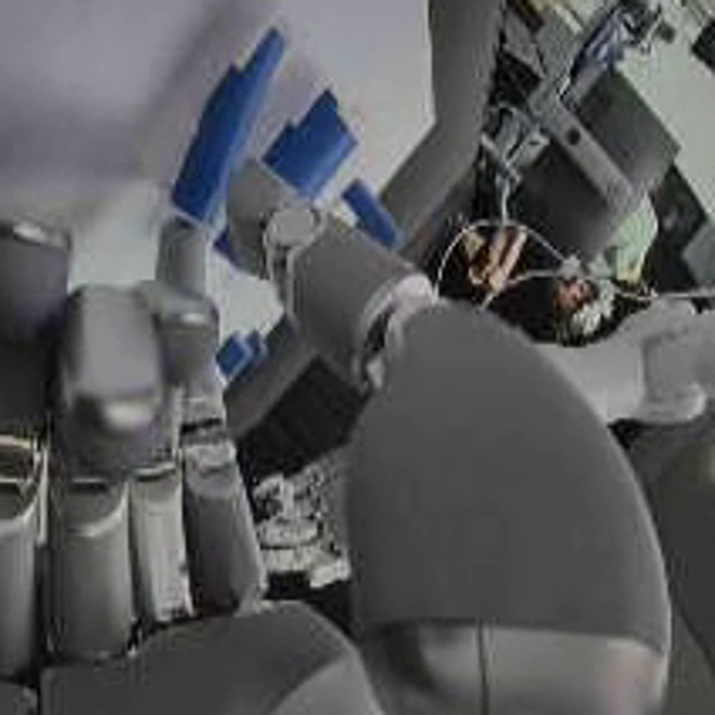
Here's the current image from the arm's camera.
What's the z-distance of the point at (x=217, y=278) from the camera, in inches? 9in
What distance is there between the point at (x=210, y=214) and the point at (x=655, y=322), in inches? 21in
Next: depth of the point at (x=655, y=322) minus depth of the point at (x=35, y=5). In inches, please. 17in
The point at (x=210, y=214) is how far from the camera, in inches? 5in
